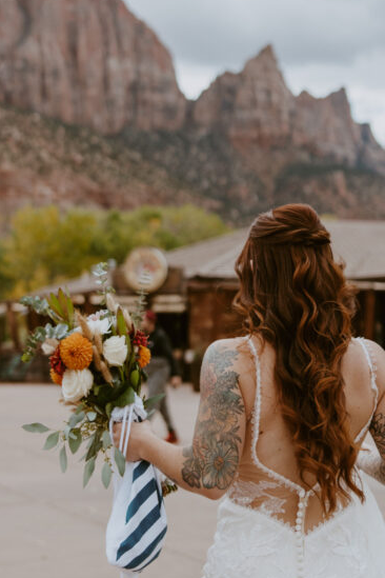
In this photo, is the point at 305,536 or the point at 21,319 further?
the point at 21,319

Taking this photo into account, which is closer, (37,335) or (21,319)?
(37,335)

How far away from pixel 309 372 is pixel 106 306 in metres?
0.66

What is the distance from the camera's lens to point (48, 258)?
3032 inches

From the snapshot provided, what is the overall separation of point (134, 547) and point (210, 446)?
425mm

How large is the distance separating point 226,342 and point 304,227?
345 mm

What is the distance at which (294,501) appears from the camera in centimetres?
261

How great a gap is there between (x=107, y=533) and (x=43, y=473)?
8.54 m

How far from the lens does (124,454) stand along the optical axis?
2768 millimetres

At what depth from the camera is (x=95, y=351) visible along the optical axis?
274cm

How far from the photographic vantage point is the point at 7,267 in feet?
262

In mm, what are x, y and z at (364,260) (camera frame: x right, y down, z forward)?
(5267, -871, 31483)

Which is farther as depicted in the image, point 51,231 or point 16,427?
point 51,231

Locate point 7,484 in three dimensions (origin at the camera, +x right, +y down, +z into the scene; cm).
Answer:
(-184, 195, 1035)

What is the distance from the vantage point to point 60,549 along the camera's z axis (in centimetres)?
730

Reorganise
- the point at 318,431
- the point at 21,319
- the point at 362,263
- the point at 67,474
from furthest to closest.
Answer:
the point at 21,319
the point at 362,263
the point at 67,474
the point at 318,431

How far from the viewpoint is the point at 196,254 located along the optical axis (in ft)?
124

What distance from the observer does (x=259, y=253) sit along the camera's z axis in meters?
2.55

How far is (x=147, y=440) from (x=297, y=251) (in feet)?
2.13

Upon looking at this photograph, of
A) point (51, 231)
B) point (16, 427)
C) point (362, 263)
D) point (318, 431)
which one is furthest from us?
point (51, 231)

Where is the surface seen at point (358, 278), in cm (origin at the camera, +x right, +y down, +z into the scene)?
(461, -29, 2862)

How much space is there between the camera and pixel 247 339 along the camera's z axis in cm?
258

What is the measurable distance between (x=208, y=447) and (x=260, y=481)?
188 mm
